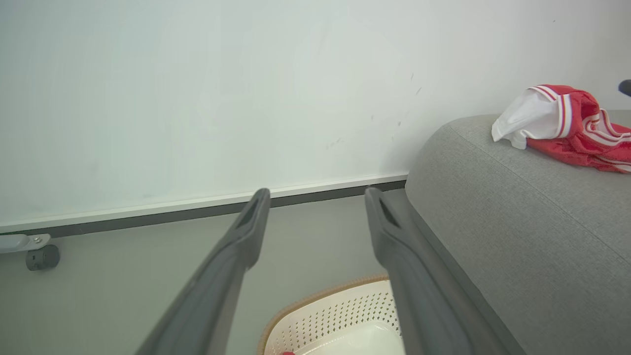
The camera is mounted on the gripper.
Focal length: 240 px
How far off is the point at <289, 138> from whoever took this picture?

61.2 centimetres

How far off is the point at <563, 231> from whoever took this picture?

34.5 centimetres

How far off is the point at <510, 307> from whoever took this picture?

41.2 centimetres

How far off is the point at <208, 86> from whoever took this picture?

48.7 centimetres

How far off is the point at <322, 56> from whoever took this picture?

51.3 centimetres

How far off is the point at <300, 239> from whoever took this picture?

66.6 centimetres

